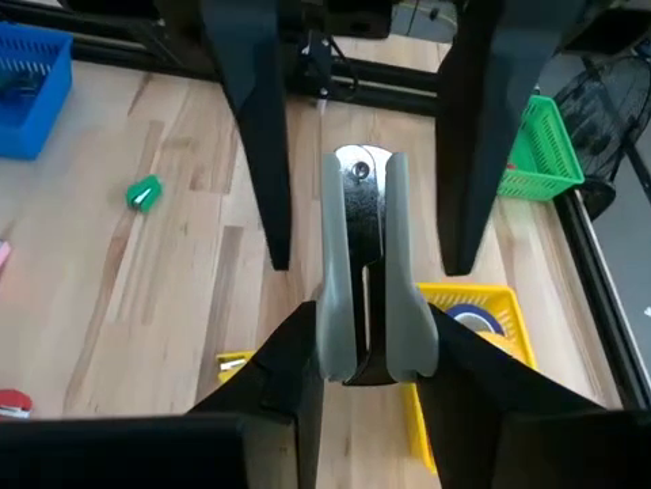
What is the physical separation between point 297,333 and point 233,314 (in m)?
0.333

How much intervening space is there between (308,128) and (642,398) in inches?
18.17

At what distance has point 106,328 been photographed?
379 mm

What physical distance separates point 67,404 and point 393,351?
344 millimetres

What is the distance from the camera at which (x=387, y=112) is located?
600 millimetres

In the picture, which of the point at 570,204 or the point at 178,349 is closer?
the point at 178,349

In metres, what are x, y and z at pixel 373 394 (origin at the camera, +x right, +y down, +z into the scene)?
(0.043, 0.133, 0.389)

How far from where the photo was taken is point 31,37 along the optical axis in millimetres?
482

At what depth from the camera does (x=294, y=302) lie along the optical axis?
0.424 m

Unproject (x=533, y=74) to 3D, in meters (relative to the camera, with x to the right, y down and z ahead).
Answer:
(0.049, -0.040, 0.102)

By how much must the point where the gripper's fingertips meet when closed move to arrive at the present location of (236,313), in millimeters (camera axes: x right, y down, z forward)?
(-94, 45, 298)

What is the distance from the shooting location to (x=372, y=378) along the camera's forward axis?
0.335 ft

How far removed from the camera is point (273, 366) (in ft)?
0.237

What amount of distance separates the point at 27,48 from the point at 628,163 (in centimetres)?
239.3

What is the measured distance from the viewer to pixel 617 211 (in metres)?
1.874

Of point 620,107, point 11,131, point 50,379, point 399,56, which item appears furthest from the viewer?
point 620,107

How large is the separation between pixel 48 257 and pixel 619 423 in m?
0.462

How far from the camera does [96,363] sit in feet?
1.188

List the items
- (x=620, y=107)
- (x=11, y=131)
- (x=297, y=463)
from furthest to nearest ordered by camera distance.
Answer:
(x=620, y=107), (x=11, y=131), (x=297, y=463)

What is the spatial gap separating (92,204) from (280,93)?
0.410 meters

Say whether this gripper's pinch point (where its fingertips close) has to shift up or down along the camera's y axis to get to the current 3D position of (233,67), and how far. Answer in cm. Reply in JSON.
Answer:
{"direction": "up", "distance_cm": 5.8}

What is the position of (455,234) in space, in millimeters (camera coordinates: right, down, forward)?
(31, -2, 105)

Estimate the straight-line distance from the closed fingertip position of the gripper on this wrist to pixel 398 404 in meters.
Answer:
0.309

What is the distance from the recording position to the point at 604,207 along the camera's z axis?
57.0cm

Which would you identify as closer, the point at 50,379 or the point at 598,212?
the point at 50,379

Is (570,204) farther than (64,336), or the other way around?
(570,204)

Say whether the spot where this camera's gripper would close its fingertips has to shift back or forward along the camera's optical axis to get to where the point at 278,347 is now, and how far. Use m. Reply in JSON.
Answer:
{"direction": "back", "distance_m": 0.029}
